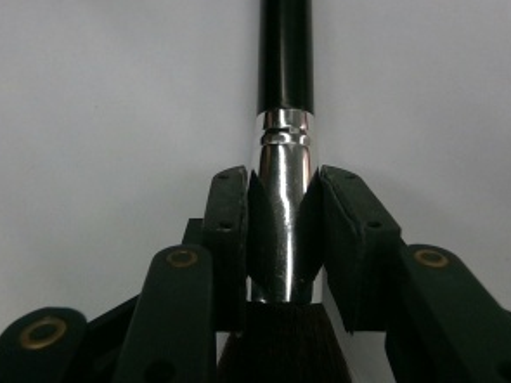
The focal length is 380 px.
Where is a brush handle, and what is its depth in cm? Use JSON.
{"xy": [284, 52], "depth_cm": 9.1}
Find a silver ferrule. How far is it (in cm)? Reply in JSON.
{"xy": [284, 257], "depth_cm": 7.8}
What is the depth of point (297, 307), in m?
0.076
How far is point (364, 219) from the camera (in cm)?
6.9
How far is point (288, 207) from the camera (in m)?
0.081
